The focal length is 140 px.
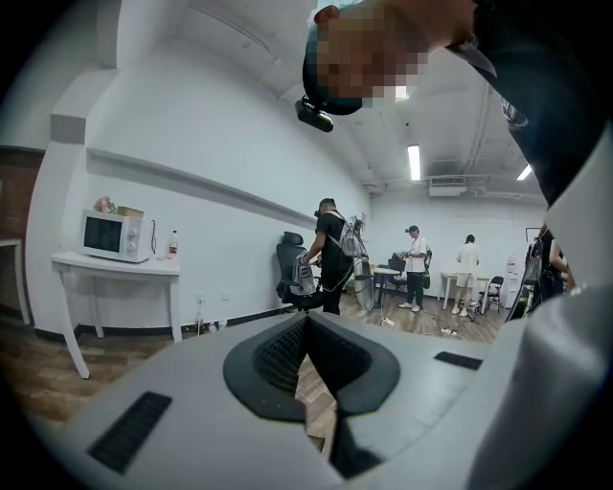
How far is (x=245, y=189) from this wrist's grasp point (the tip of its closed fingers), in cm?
149.6

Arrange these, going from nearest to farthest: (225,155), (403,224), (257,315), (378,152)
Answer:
(225,155) < (257,315) < (378,152) < (403,224)

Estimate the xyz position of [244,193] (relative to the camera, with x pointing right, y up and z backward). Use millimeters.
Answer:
(-625, 506, -1394)

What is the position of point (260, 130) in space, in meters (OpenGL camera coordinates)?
(-0.515, 1.288, -1.375)

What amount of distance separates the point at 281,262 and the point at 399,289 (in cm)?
337.9

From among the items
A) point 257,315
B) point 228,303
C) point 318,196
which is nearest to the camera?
point 228,303

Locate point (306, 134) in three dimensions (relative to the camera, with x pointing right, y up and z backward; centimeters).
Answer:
(1.7, 169.6, -195.3)

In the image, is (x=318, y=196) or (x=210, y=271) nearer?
(x=210, y=271)

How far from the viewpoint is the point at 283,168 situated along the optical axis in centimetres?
169.4

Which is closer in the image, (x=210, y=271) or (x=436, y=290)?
(x=210, y=271)

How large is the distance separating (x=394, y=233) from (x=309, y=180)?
3.16 metres

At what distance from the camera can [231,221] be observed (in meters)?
1.40

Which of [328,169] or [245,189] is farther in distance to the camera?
[328,169]

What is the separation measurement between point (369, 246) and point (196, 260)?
4291mm

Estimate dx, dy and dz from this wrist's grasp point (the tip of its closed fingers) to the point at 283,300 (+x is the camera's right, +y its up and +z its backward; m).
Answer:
(-0.250, -0.597, -1.408)

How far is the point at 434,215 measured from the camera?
10.421 feet

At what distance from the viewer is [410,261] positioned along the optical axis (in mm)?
2610

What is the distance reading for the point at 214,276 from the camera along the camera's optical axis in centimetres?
128.0

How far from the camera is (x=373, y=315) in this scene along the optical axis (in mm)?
2071

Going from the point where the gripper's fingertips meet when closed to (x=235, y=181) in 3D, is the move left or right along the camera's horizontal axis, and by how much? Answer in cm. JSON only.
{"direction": "left", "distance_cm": 68.2}

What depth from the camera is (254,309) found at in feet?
5.35

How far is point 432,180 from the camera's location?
2.82 m

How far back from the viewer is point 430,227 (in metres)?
3.23

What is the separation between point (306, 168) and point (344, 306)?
2390 millimetres

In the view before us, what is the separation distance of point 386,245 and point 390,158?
2.39 meters

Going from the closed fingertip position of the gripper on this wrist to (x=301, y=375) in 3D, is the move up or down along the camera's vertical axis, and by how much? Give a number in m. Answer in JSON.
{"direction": "down", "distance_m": 0.955}

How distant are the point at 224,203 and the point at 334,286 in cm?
136.0
